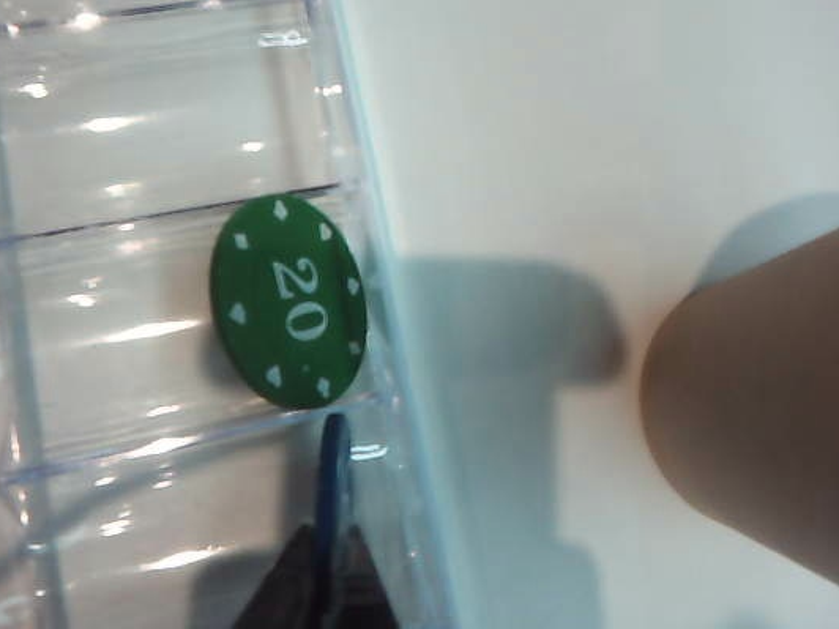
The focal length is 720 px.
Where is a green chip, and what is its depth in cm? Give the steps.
Position in the image: (286, 300)
Endpoints: (288, 194), (288, 409)
Apparent span = 409 − 194 = 215 px
Actual span ≈ 4.0 cm
Depth = focal length × actual span ÷ apparent span = 720 × 4.0 ÷ 215 = 13.4 cm
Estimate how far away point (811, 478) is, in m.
0.098
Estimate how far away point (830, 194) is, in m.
0.173
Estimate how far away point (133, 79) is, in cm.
15.5
